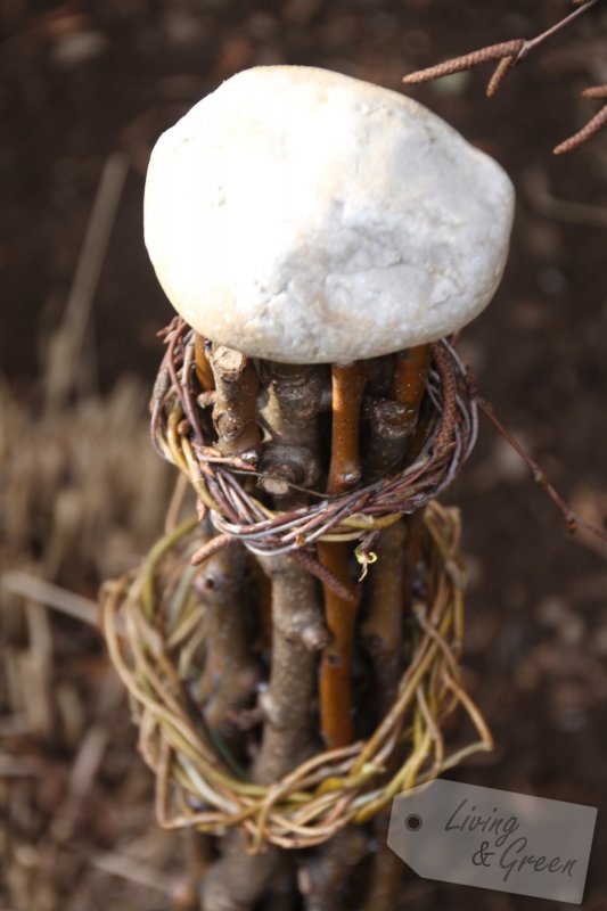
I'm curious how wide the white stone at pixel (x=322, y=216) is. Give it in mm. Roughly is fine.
120 millimetres

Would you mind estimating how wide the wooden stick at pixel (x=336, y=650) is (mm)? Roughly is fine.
12 millimetres

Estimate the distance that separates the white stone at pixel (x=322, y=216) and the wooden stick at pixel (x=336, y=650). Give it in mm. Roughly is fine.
209 millimetres

